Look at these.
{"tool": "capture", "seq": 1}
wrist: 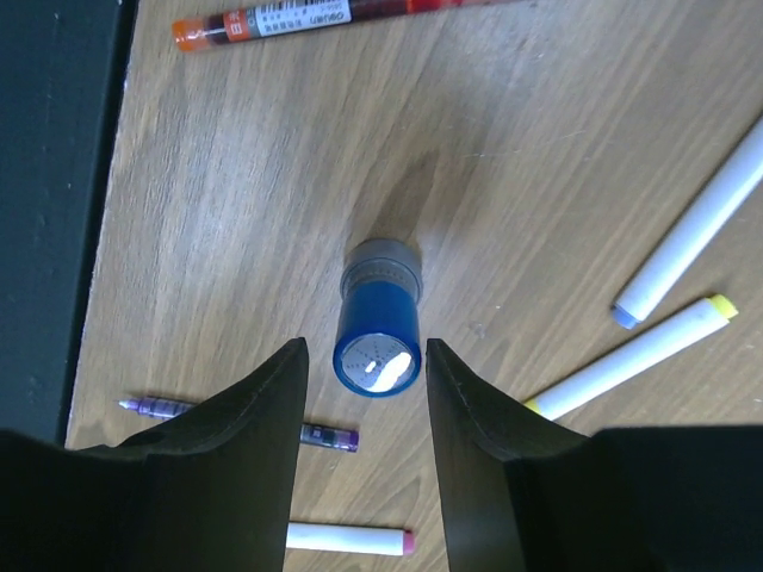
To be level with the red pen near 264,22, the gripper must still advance 7.9 centimetres.
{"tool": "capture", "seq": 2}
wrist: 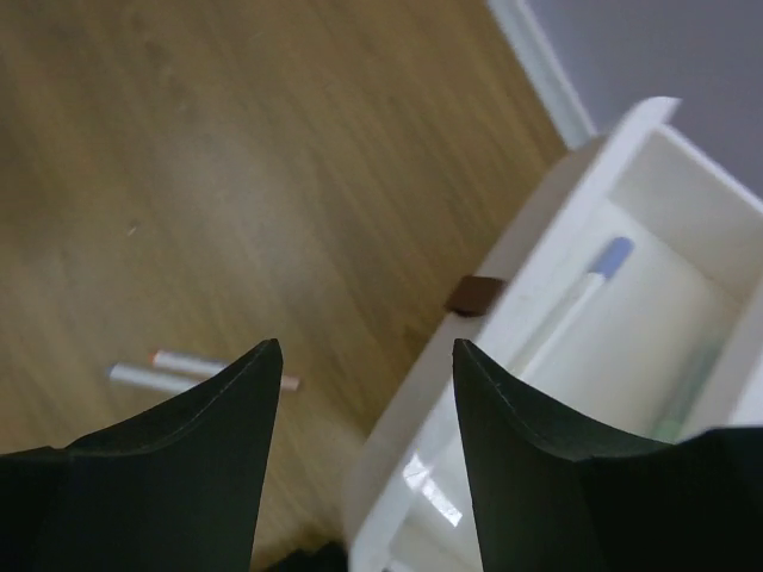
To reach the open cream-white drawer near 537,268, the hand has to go right.
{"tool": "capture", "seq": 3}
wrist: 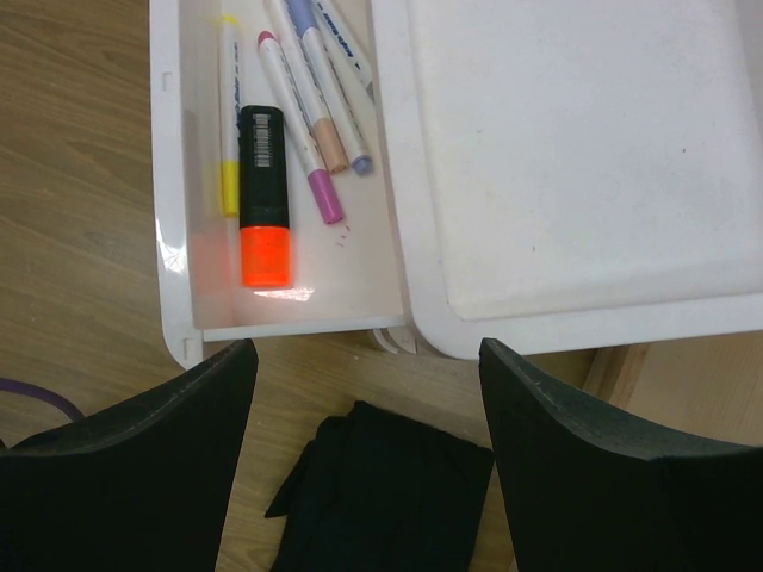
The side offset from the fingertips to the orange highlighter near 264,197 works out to 6.0 centimetres left.
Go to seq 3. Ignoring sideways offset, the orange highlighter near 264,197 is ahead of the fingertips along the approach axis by 12.6 centimetres.
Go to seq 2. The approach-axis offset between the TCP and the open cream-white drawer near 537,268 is 5.6 centimetres.
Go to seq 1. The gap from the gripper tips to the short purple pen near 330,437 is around 10.5 centimetres.
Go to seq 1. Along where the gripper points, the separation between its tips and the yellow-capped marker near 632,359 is 2.7 centimetres.
